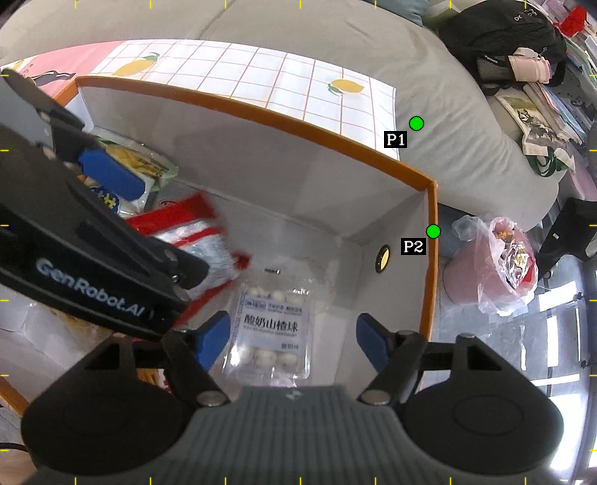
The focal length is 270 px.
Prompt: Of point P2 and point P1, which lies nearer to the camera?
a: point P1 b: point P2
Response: b

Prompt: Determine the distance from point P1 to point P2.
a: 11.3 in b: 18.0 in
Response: b

